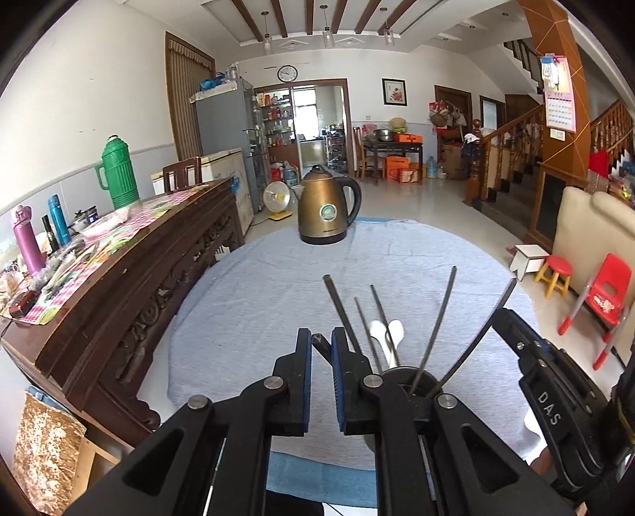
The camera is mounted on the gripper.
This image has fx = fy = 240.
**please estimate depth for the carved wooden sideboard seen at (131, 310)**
0.365 m

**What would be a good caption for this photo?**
A black gripper reaches over a round table with a light blue-grey cloth in a bright, lived-in home.

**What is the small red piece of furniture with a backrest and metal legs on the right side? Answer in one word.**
Chair

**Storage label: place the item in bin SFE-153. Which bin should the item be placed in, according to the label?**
The item should go in bin SFE-153.

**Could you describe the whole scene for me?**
This is a wide-angle view of a home interior with a round, cloth-covered table in the foreground and a carved dark wooden piece of furniture on the left. Black gripper parts reach in from the bottom edge, near a container holding white spoons and dark sticks. Behind the table are a refrigerator, a doorway to another room, a wooden staircase and some small red seats.

